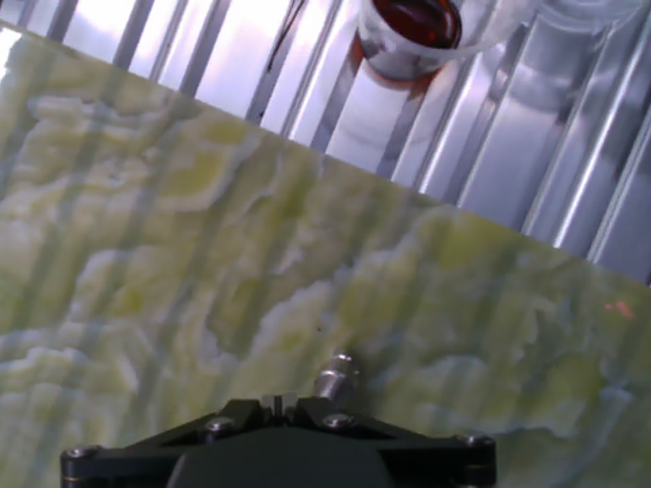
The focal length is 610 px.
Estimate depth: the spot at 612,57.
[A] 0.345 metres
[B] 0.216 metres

A

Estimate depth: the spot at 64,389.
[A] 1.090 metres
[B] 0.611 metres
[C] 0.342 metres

C

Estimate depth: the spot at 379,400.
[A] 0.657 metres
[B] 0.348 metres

B

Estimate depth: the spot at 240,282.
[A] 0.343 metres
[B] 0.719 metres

A

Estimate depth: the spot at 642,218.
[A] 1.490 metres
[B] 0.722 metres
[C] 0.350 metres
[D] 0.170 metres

C

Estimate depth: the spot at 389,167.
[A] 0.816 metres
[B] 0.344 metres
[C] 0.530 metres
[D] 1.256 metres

B

